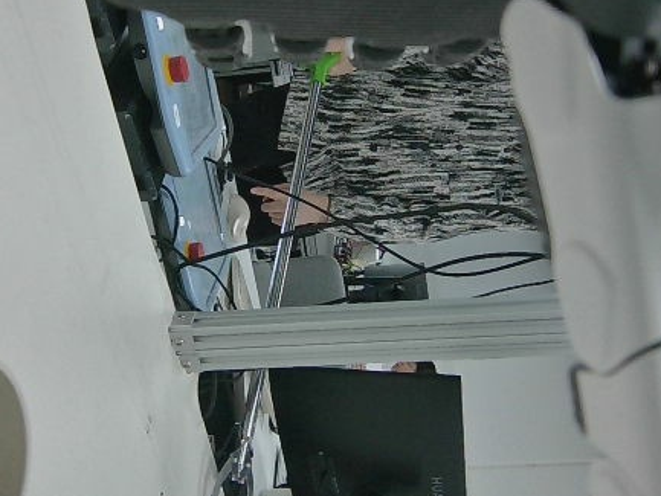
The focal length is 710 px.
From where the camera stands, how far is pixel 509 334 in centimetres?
73.1

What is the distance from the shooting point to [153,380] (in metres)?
0.677

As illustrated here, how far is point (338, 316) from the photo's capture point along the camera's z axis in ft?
2.476

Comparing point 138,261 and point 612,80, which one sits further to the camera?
point 138,261

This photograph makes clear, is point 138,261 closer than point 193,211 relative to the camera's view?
Yes

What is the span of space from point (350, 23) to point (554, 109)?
0.105 ft

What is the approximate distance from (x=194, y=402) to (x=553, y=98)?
74.2 centimetres

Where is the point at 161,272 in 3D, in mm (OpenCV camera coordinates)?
(-171, 25, 711)

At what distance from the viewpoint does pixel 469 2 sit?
87 mm

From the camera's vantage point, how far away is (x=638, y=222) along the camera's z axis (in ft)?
0.348

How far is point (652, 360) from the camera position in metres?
0.125

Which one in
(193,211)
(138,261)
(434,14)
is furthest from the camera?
(193,211)

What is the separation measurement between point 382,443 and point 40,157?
0.856 metres

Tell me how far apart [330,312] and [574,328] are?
2.111 ft

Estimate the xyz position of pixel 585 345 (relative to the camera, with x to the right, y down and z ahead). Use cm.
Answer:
(4.5, 1.7, 12.7)

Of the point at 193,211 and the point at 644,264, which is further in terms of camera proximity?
the point at 193,211

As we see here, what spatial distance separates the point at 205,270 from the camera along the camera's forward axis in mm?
827

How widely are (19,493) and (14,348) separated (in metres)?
0.202

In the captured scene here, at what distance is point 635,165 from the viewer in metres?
0.101

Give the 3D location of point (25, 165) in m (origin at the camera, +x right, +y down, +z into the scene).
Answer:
(-0.206, -0.056, 0.467)

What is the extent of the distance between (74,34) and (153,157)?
17.0cm

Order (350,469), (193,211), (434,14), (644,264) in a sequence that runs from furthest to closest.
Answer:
(350,469) > (193,211) > (644,264) > (434,14)

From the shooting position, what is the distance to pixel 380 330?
2.445ft
